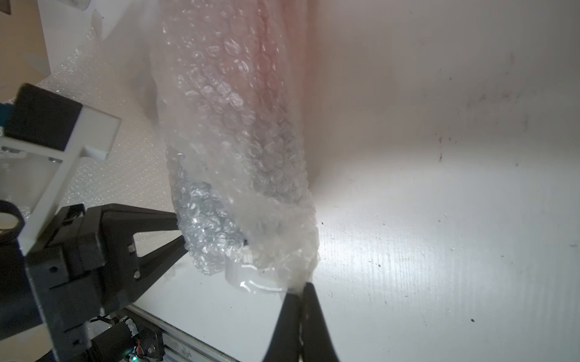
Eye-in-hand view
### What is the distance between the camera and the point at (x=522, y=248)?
From the viewpoint of this photo, the point at (x=522, y=248) is 13.9 centimeters away.

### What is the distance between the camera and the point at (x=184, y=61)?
From the viewpoint of this photo, the point at (x=184, y=61) is 10.8 centimeters away.

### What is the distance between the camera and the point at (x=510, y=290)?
From the viewpoint of this photo, the point at (x=510, y=290) is 14.4 centimeters away.

